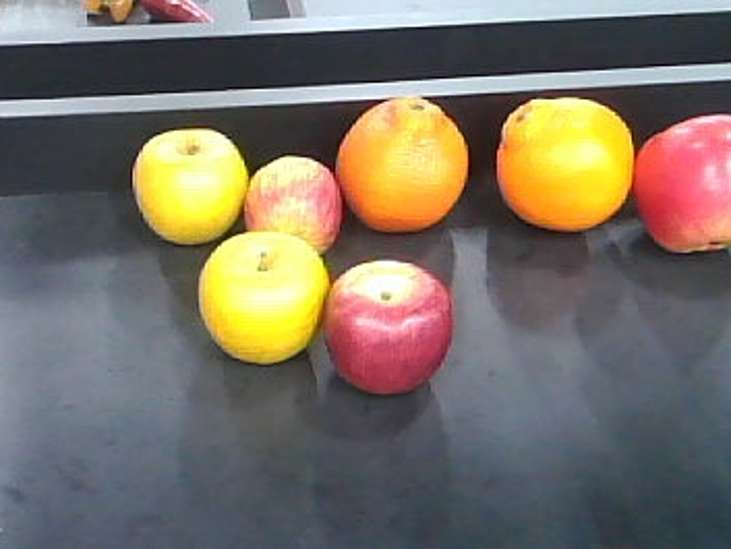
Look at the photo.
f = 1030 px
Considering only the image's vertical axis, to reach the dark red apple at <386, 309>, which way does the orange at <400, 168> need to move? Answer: Down.
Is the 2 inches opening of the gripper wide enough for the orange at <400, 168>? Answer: No.
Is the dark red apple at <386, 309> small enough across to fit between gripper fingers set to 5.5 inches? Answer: Yes.
